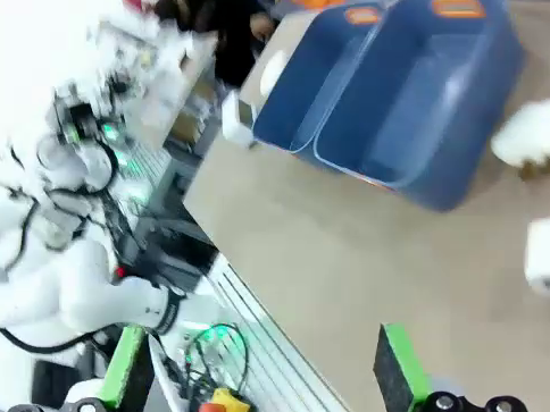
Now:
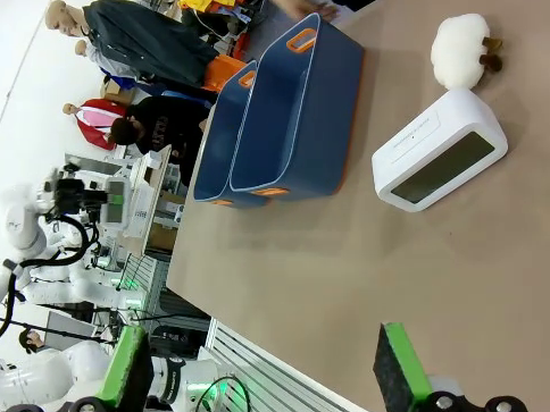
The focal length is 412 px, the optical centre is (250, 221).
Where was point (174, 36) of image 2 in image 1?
out of view
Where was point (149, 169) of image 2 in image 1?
[186, 58]
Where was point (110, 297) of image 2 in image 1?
[114, 184]
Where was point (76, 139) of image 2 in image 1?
[114, 4]
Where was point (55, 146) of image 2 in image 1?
[89, 7]
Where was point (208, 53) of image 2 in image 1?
out of view
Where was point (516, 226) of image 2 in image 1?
out of view
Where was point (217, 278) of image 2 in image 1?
[254, 230]
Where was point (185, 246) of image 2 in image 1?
[219, 171]
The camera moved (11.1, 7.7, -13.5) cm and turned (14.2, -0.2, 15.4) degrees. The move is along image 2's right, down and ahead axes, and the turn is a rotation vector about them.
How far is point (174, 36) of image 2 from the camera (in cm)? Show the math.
Match in image 1: out of view, so can't triangulate
Depth by eye ≈ 191.0 cm
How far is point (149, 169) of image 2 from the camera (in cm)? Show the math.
Match in image 1: (186, 58)
Lens distortion: too large to triangulate
Depth by eye ≈ 223.5 cm
